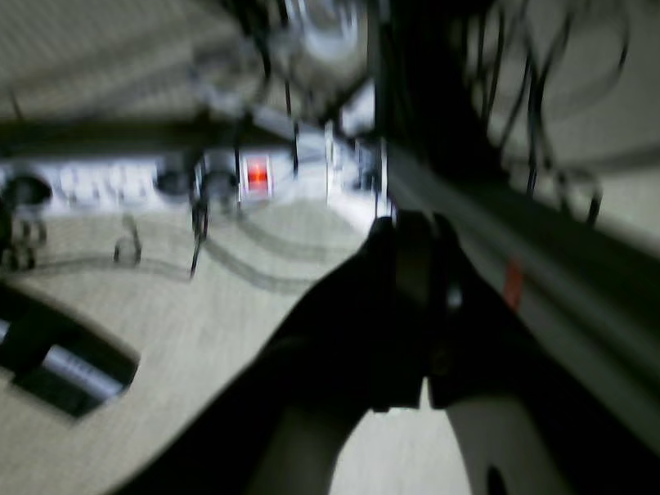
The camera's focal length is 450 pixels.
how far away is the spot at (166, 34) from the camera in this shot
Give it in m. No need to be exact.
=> About 0.49 m
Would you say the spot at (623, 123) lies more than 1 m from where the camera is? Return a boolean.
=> False
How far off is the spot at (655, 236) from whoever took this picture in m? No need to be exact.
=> About 0.69 m
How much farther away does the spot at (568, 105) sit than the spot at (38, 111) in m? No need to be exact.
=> About 0.08 m
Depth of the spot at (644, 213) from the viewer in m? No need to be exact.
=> About 0.67 m
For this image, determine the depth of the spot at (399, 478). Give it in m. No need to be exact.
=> About 0.82 m
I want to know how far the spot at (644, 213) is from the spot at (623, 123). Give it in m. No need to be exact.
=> About 0.17 m
